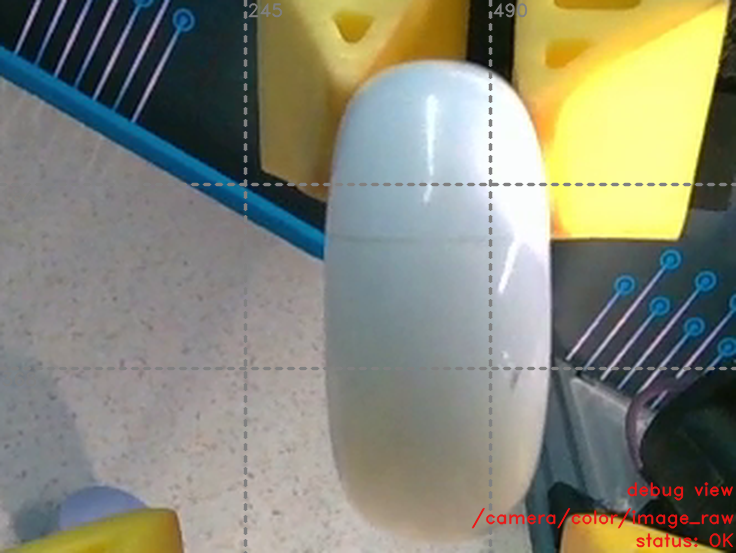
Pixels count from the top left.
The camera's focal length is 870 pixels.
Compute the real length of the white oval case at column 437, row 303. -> 1.8 inches
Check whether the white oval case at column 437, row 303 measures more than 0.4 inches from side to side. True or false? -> true
